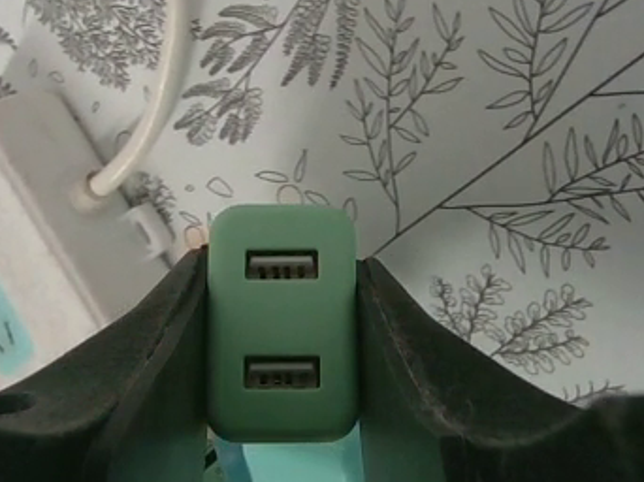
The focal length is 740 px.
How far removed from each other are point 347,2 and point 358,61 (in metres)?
0.01

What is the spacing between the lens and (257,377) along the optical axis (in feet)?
0.42

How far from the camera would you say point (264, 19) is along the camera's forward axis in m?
0.17

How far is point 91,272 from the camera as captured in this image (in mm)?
203

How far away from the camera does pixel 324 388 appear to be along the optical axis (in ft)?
0.41

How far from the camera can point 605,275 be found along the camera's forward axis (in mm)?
142

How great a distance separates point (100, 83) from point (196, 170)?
41 millimetres

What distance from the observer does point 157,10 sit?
0.18 m

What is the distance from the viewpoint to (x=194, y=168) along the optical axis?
0.655 ft

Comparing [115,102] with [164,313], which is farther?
[115,102]

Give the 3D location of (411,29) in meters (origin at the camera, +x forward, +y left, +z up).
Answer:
(0.145, -0.018, 0.042)

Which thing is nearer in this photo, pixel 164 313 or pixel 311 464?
pixel 164 313

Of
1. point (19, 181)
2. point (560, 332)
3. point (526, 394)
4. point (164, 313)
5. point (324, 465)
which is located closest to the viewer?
point (526, 394)

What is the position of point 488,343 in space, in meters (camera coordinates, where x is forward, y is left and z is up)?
(0.165, -0.036, -0.022)

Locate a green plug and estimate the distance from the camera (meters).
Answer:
(283,322), 0.127 meters

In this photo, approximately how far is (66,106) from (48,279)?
5.4 centimetres

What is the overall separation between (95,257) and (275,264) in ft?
0.30

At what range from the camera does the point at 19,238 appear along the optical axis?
20.9 cm
